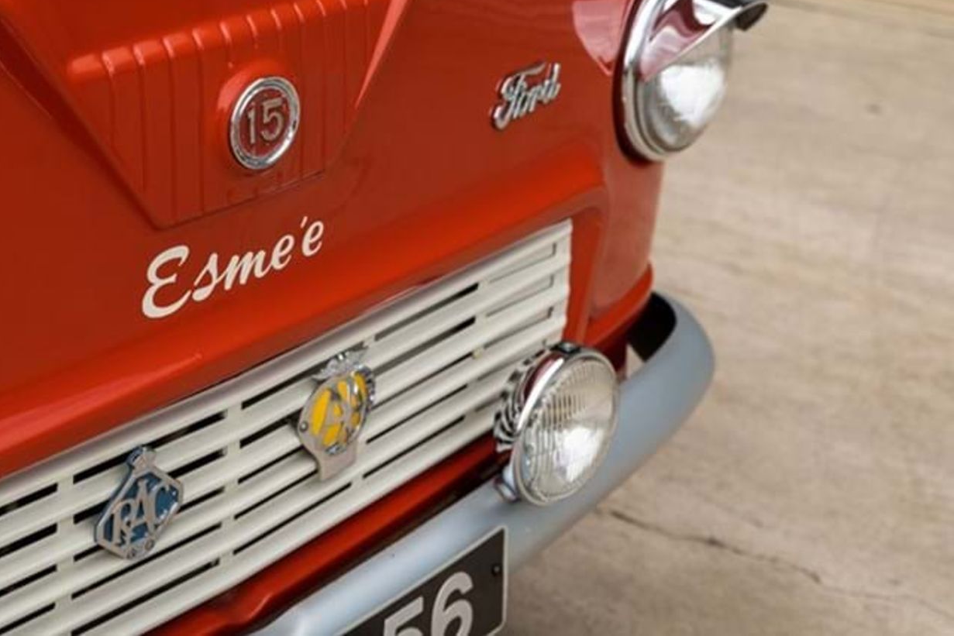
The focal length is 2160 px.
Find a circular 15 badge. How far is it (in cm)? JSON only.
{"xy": [264, 123], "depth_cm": 177.1}
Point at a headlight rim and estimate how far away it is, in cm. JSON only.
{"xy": [642, 36], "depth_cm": 216.2}
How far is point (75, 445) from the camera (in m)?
1.725
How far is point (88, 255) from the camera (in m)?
1.719
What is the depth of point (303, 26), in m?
1.804
